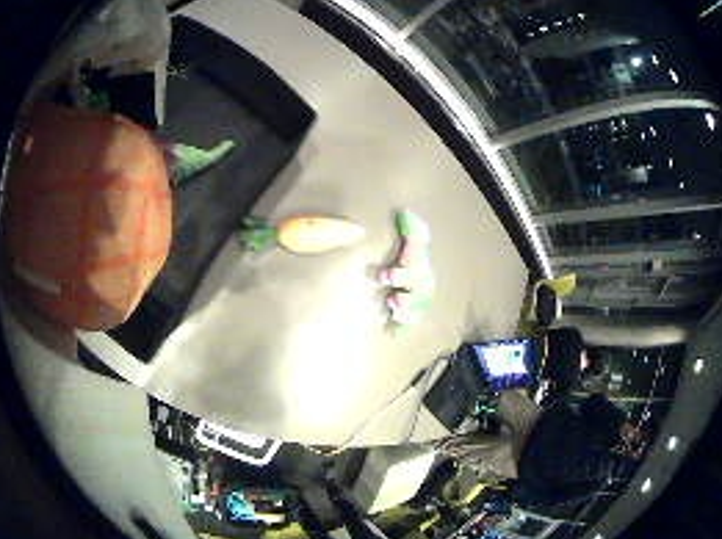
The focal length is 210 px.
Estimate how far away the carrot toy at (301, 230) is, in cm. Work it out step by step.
Actual span ≈ 6.2 cm
Endpoints: (301, 216), (301, 252)
Span in the image = 252 - 216 = 36 px
Distance from the camera = focal length · actual span / span in the image = 210 · 6.2 / 36 = 36.2 cm
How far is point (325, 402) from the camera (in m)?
0.387
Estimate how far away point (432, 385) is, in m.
0.568
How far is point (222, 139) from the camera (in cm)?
30.0
